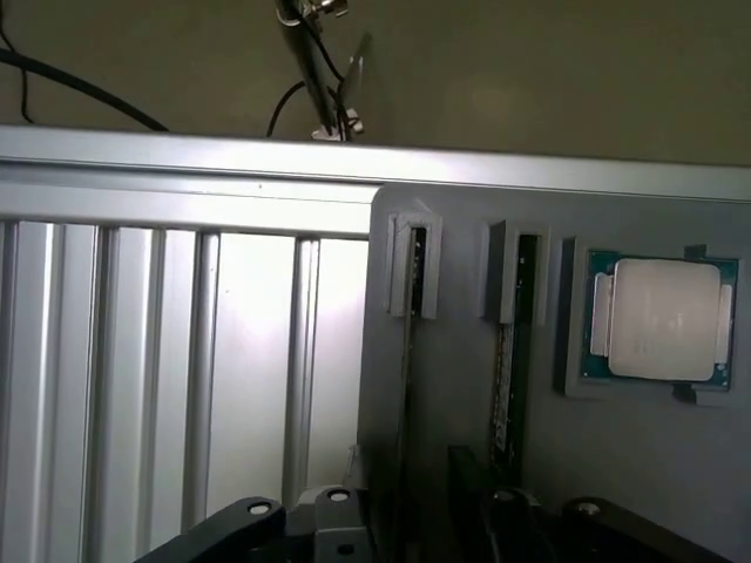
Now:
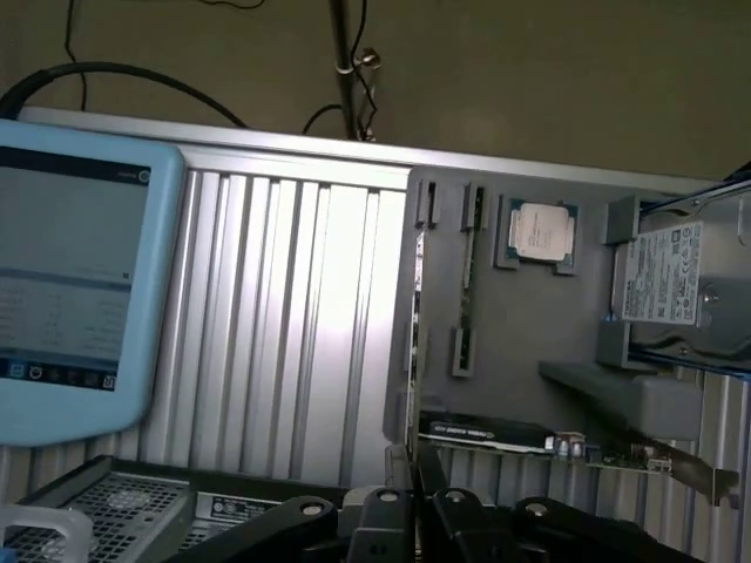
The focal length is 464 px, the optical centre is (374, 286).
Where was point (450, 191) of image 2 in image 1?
[459, 236]
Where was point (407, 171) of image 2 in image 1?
[371, 197]
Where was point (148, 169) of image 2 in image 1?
out of view
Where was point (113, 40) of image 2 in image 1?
[54, 17]
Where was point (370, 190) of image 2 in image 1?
[300, 237]
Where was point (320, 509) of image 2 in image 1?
on the gripper
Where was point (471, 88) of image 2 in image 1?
[481, 52]
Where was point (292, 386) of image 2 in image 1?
out of view
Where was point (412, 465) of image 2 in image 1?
on the gripper
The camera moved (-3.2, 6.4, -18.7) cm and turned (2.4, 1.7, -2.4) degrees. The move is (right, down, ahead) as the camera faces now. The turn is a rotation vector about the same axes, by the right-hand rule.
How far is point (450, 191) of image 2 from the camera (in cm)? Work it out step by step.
In image 1: (459, 236)
Lens distortion: small
Without the rotation = (459, 236) rotated by (-2.4, -1.7, 2.4) degrees = (446, 259)
Parallax in y = 259 - 191 = 68 px
Pixels from centre = 259 - 286 = -27 px
Depth = (focal length * move down - pixels from centre * move ahead) / parallax = (464 * 6.4 - (-27) * (-18.7)) / 68 = (2969.6 - 504.9) / 68 = 2464.7 / 68 = 36.2 cm
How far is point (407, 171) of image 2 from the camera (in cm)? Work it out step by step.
In image 1: (371, 197)
Lens distortion: small
Without the rotation = (371, 197) rotated by (-2.4, -1.7, 2.4) degrees = (361, 217)
Parallax in x = 361 - 407 = -46 px
Pixels from centre = 361 - 374 = -13 px
Depth = (focal length * move right - pixels from centre * move ahead) / parallax = (464 * (-3.2) - (-13) * (-18.7)) / (-46) = (-1484.8 - 243.1) / (-46) = -1727.9 / (-46) = 37.6 cm
